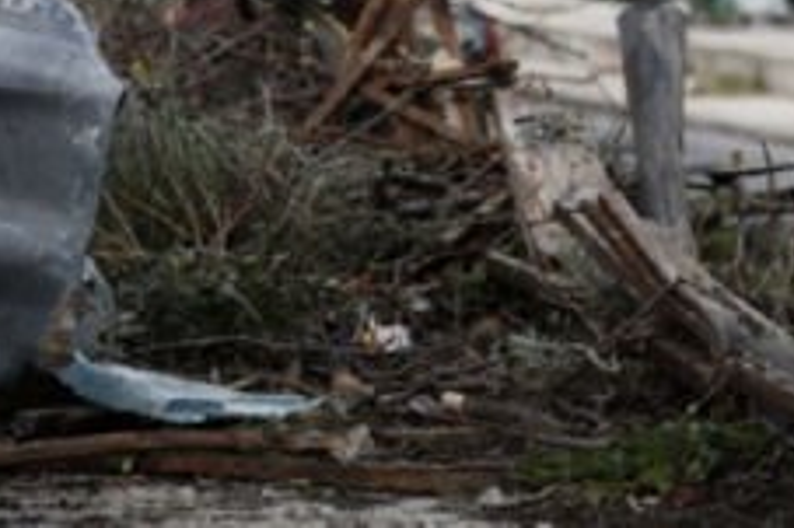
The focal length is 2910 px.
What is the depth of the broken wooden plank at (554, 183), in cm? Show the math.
Edge pixels: (544, 110), (582, 275)
Physical span ≈ 39.4 cm
Span in the image = √((582 − 544)² + (275 − 110)²) = 169 px
Depth = focal length × physical span / span in the image = 2910 × 39.4 / 169 = 678.4 cm
